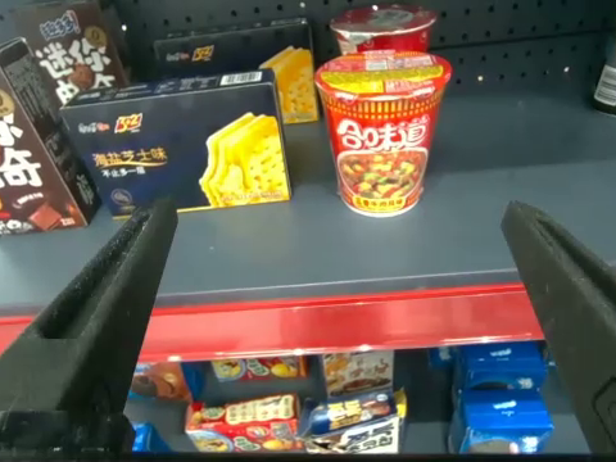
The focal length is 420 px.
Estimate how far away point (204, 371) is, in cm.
62.9
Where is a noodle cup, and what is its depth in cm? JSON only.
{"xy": [381, 135], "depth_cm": 27.6}
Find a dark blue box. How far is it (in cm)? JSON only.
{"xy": [185, 154], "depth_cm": 32.0}
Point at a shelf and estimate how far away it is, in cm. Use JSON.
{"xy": [281, 257], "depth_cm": 30.1}
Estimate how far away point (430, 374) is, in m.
0.625
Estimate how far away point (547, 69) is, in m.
0.481
